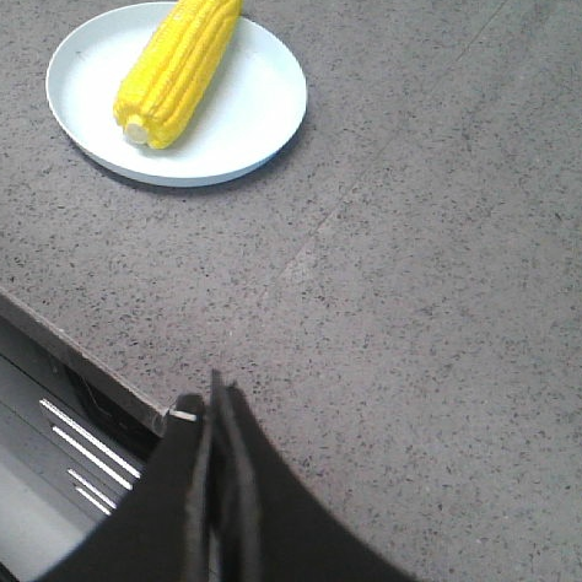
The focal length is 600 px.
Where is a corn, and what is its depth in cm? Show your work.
Pixel: (159, 97)
Opposite edges: (147, 45), (211, 80)
Apparent size = sqrt((211 - 147)**2 + (80 - 45)**2) = 73 px
Actual size ~ 4.8 cm
Distance from the camera = focal length * actual size / apparent size = 600 * 4.8 / 73 = 39.5 cm
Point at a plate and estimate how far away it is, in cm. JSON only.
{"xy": [248, 114], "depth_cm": 44.0}
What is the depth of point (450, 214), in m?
0.407
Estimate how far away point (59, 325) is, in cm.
33.7
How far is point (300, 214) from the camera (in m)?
0.397
